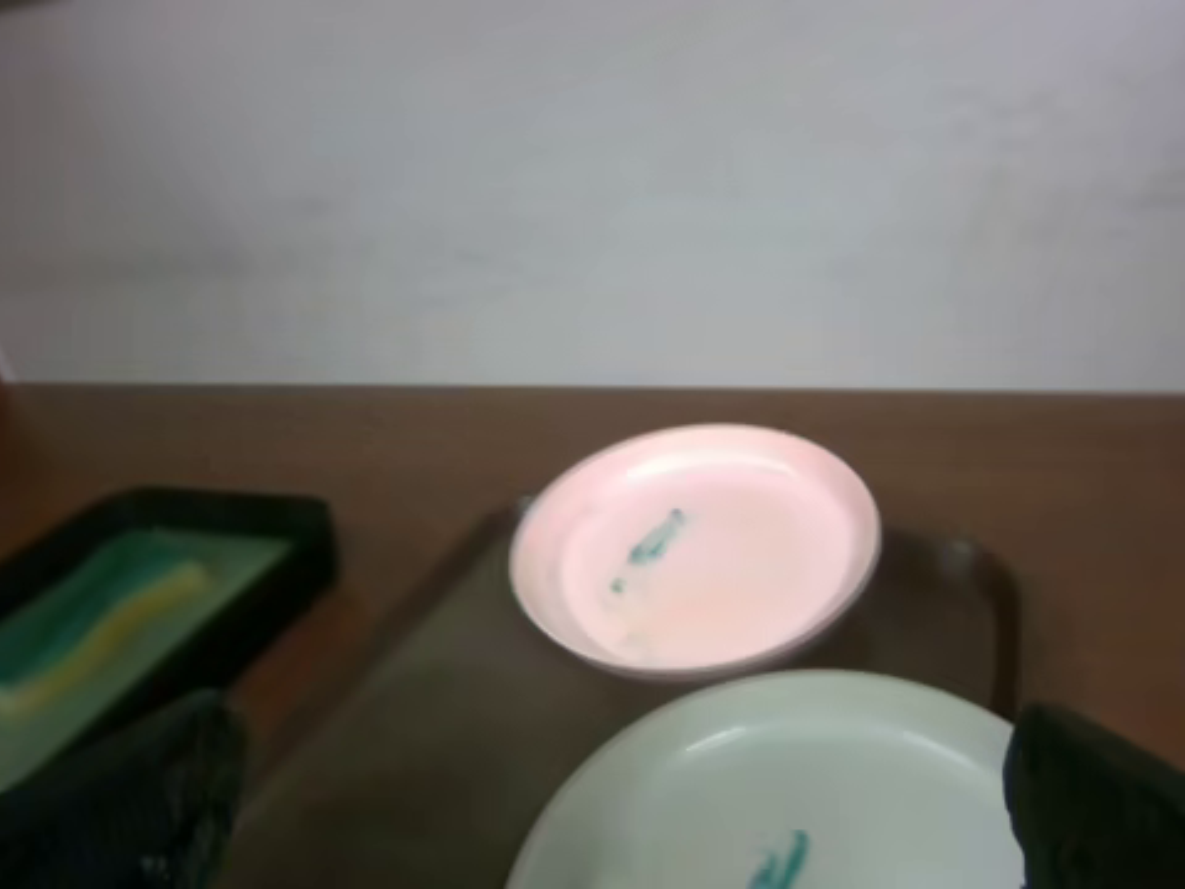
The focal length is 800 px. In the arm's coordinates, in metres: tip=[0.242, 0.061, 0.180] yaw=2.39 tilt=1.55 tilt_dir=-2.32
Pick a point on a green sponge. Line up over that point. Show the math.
Green sponge: pixel (30, 655)
Spot straight below the gripper: below the image
Gap right in the image ≈ -0.333 m
Gap up in the image ≈ 0.250 m
Image right, in the arm's axes = (cos(yaw), sin(yaw)) = (cos(2.39), sin(2.39)) = (-0.731, 0.683)
Image up, in the arm's axes = (-sin(yaw), cos(yaw)) = (-0.683, -0.731)
Move = gap right * image right + gap up * image up = -0.333 * (-0.731, 0.683) + 0.250 * (-0.683, -0.731) = (0.073, -0.410) m
Target = tip + move = (0.242, 0.061) + (0.073, -0.410) = (0.315, -0.349) m
Distance to move = sqrt(0.073^2 + (-0.410)^2) = 0.416 m
Already lined up (within 0.02 m)? 0.416 >= 0.02, so no
